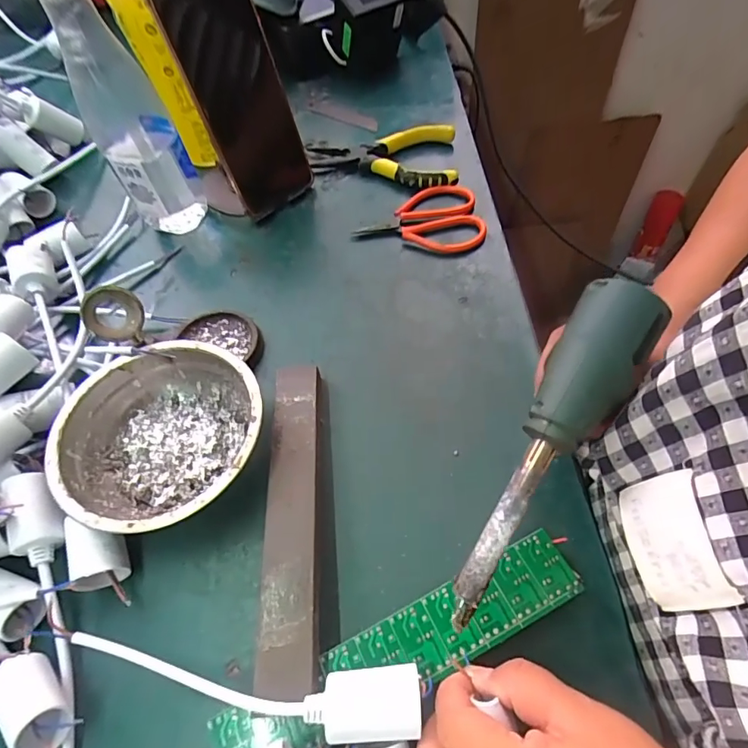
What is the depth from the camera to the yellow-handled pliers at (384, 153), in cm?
44.7
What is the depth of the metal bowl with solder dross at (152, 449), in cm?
30.3
